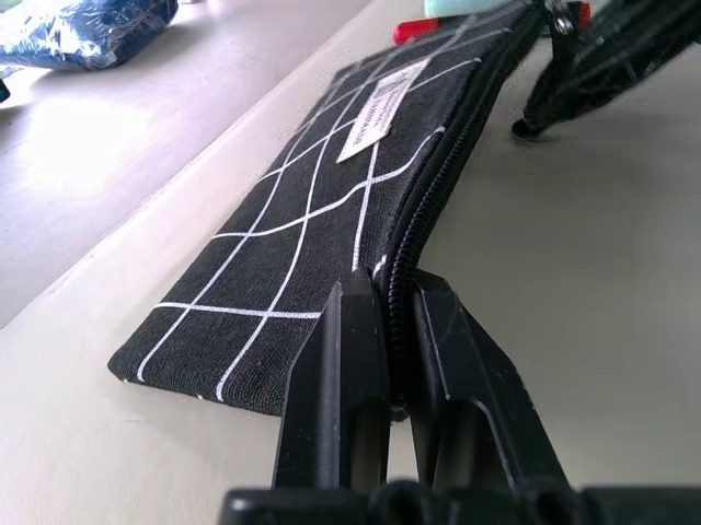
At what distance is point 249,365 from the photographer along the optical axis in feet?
0.424

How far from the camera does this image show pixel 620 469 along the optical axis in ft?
0.330

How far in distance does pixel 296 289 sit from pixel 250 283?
0.081 feet

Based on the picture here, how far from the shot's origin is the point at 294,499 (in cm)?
4.6

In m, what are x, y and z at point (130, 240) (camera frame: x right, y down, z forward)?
(-0.104, -0.011, 0.205)

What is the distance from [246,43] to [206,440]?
36.3 centimetres

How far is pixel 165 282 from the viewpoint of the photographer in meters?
0.181

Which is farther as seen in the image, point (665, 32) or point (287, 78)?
point (287, 78)

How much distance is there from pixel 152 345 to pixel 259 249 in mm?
51

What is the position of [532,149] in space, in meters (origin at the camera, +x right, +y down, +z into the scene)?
(0.080, -0.050, 0.189)

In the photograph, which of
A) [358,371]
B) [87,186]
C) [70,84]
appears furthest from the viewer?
[70,84]

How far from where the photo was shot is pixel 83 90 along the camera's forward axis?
0.386 m

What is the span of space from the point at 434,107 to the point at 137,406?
0.437 feet

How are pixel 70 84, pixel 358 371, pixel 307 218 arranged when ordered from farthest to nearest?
pixel 70 84 → pixel 307 218 → pixel 358 371

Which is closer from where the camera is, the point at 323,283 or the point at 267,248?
the point at 323,283

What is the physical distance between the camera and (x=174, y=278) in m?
0.182

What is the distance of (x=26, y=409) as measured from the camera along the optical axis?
0.147 metres

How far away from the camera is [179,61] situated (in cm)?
38.5

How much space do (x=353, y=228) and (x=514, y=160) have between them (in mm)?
97

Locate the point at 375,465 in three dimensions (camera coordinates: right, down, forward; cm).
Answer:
(0.4, 3.0, 6.4)

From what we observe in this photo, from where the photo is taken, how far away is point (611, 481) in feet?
0.325

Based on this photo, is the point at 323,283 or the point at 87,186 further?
the point at 87,186

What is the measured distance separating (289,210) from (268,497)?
13.3 cm
